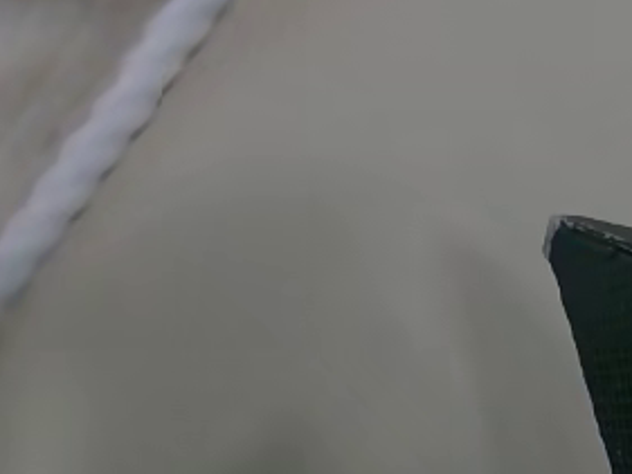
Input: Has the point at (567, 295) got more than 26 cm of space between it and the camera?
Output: No.
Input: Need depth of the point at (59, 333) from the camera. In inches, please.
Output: 6.0 in.
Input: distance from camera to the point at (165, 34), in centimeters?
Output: 16.9 cm.
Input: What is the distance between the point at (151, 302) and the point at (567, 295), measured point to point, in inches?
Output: 2.8 in.
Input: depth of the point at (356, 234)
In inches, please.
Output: 5.6 in.
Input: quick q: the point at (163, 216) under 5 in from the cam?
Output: No.
